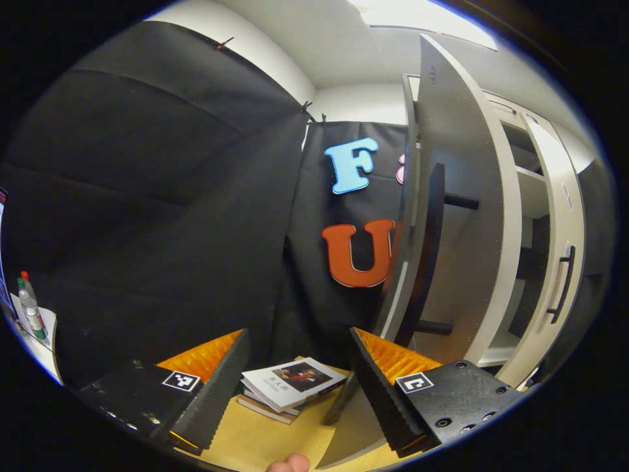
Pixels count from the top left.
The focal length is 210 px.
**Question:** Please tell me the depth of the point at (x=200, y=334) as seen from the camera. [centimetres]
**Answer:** Around 66.0 centimetres.

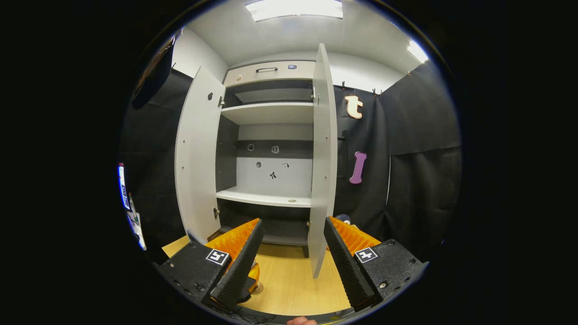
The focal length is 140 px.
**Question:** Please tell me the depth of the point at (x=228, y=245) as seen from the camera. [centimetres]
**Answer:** Around 8.9 centimetres.

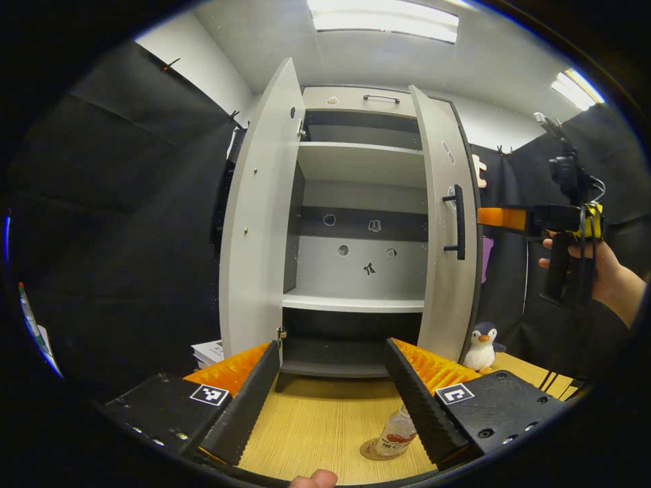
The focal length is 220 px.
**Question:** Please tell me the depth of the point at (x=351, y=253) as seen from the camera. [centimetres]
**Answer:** Around 73.2 centimetres.

